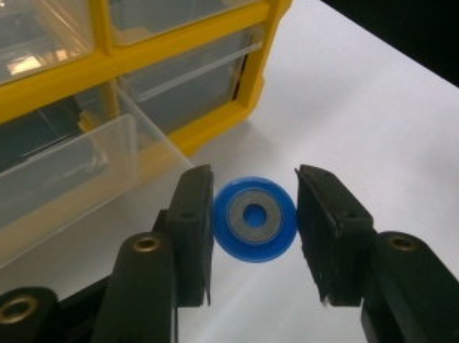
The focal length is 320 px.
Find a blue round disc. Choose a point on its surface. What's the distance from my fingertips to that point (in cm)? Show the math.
Where the fingertips would meet: pixel (252, 192), depth ≈ 11.4 cm
Blue round disc: pixel (253, 212), depth ≈ 9.4 cm
Forward = object depth − fingertip depth = 9.4 − 11.4 = -2.0 cm
Right of the fingertips ≈ -0.1 cm
Down from the fingertips ≈ 0.4 cm
Distance = √(forward² + right² + down²) = √((-2.0)² + (-0.1)² + 0.4²) = 2.0 cm
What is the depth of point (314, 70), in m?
0.381
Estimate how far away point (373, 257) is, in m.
0.069
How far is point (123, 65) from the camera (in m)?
0.166
